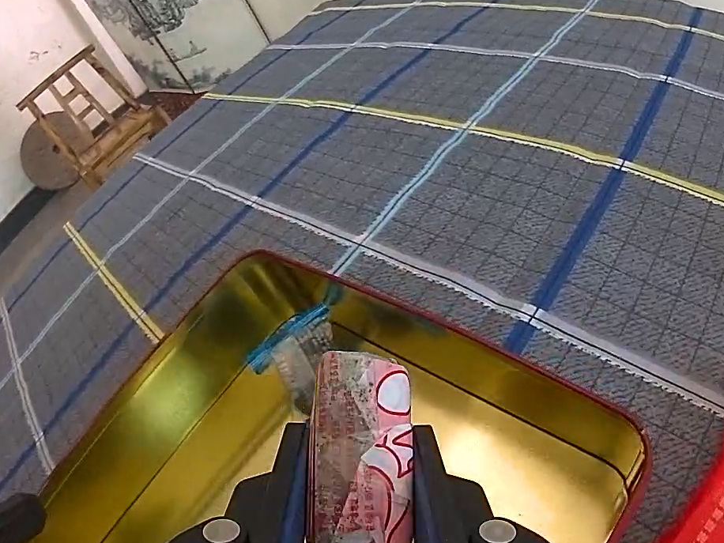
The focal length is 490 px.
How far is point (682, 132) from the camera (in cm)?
22.1
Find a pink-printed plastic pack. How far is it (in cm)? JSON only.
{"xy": [360, 527], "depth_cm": 9.7}
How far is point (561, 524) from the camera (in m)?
0.142
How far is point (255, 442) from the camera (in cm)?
20.6
